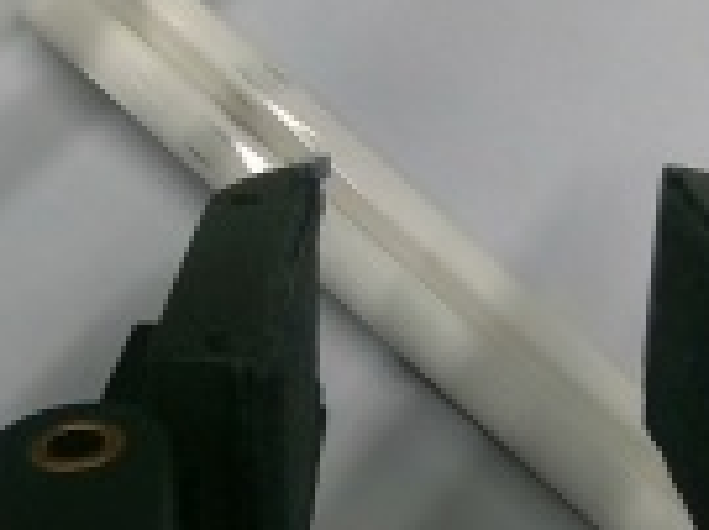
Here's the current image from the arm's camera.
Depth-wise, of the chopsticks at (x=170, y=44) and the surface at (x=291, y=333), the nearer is the surface at (x=291, y=333).
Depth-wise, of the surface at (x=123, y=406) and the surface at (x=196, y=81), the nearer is the surface at (x=123, y=406).
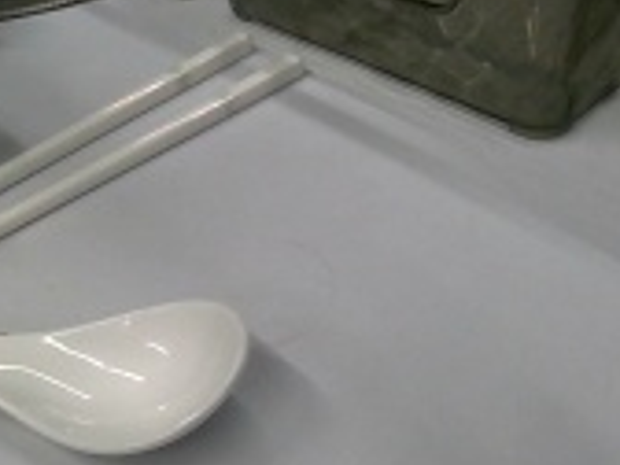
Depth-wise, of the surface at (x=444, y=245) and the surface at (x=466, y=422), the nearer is the surface at (x=466, y=422).
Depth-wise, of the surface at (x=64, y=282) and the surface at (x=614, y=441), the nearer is the surface at (x=614, y=441).
